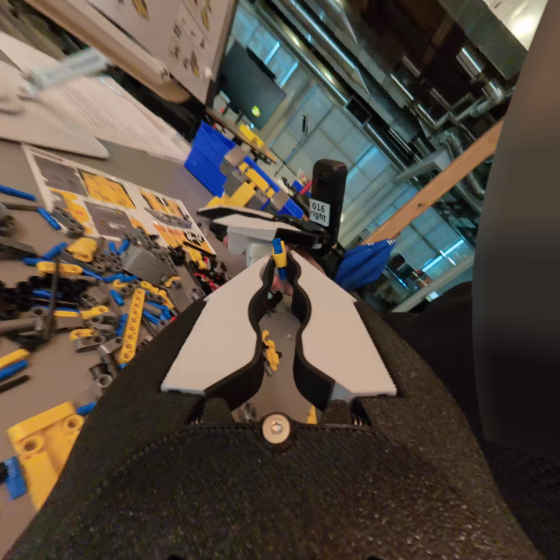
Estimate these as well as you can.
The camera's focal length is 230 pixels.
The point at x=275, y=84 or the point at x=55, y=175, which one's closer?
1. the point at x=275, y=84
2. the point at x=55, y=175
2
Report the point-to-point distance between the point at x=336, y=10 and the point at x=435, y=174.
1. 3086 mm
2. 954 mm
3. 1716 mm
1
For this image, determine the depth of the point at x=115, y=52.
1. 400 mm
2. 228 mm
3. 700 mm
2
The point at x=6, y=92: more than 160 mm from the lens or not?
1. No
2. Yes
2
